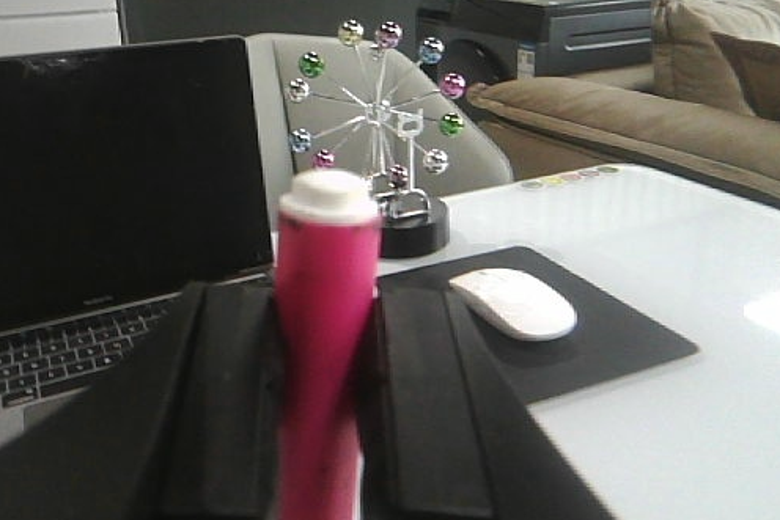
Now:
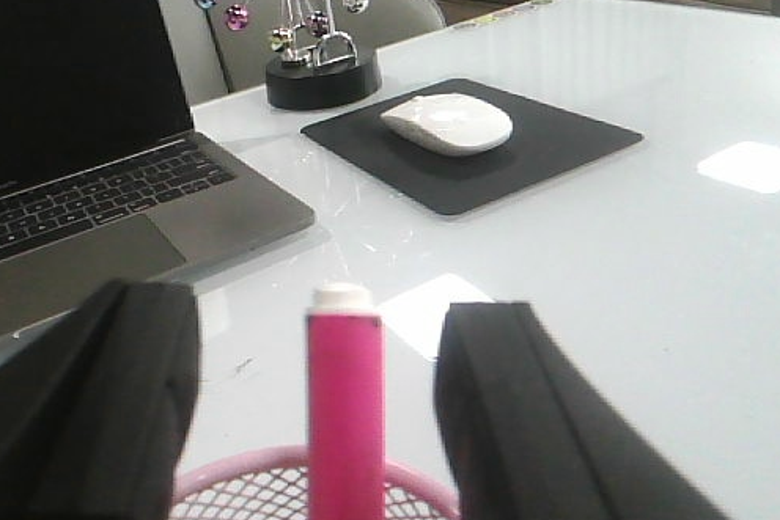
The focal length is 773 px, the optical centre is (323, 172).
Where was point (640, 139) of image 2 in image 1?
[697, 350]
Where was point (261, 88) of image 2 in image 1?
hidden
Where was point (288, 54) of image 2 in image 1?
hidden
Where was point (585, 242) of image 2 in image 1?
[638, 461]
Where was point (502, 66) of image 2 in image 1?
[566, 239]
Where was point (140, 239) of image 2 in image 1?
hidden
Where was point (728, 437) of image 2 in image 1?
out of view
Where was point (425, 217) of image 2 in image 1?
hidden
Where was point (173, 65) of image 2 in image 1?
[264, 204]
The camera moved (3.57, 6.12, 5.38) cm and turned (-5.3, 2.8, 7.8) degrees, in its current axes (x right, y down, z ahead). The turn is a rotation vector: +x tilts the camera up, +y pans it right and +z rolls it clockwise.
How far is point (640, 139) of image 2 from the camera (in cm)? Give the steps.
Match in image 1: (697, 350)
Lens distortion: small
With the camera's turn undone = (697, 350) rotated by (5.3, -2.8, -7.8) degrees = (662, 226)
Shift in y = 226 - 139 = 87 px
Pixels from centre = 226 - 172 = 54 px
Depth = (focal length * move down - pixels from centre * move ahead) / shift = (773 * 6.12 - 54 * 5.38) / 87 = (4730.76 - 290.52) / 87 = 4440.24 / 87 = 51.0 cm
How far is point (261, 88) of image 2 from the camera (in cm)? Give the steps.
Match in image 1: hidden, so can't triangulate
Depth by eye ≈ 74.4 cm
